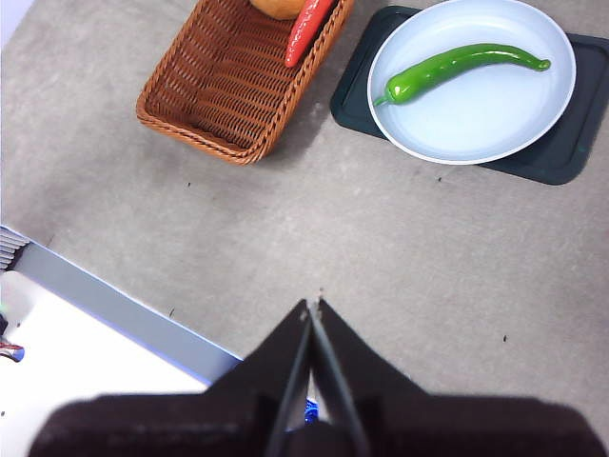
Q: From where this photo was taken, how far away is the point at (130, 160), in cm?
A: 57.6 cm, roughly.
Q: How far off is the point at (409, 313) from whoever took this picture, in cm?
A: Its depth is about 41.5 cm.
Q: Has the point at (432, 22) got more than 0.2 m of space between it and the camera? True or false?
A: true
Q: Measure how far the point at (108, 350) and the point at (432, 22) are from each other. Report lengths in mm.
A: About 528 mm apart.
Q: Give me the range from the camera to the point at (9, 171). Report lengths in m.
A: Close to 0.640 m.
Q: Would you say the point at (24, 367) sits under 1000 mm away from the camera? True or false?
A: true
